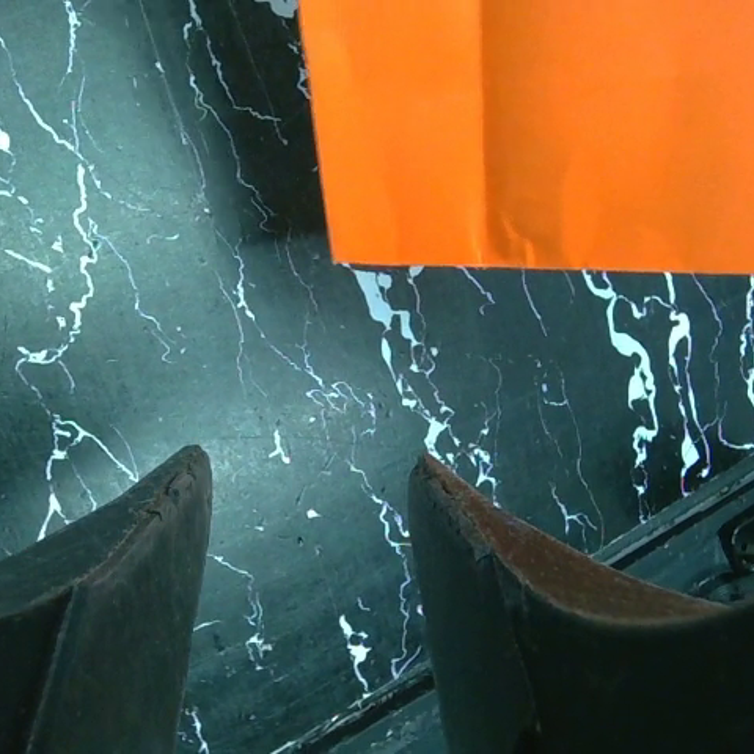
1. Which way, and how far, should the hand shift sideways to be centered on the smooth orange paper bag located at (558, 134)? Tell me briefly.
Approximately 0.071 metres to the right.
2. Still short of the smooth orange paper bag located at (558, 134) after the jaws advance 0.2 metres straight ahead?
nope
